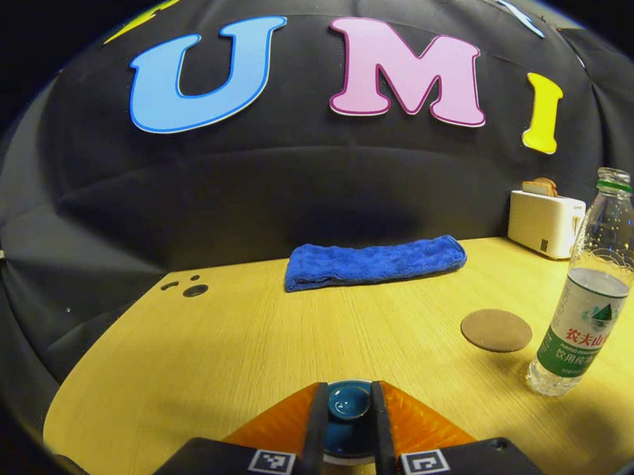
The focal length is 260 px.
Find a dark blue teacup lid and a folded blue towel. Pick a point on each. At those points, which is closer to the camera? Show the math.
Dark blue teacup lid: pixel (348, 432), depth: about 11.1 cm
Folded blue towel: pixel (376, 261), depth: about 49.0 cm
Comparison: 11.1 < 49.0
Answer: dark blue teacup lid
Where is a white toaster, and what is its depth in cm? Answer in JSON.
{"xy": [545, 219], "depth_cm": 45.0}
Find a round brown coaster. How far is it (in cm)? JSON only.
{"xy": [496, 330], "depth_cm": 27.1}
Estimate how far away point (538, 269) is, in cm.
42.5
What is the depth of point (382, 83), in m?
0.356
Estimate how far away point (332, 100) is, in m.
0.368
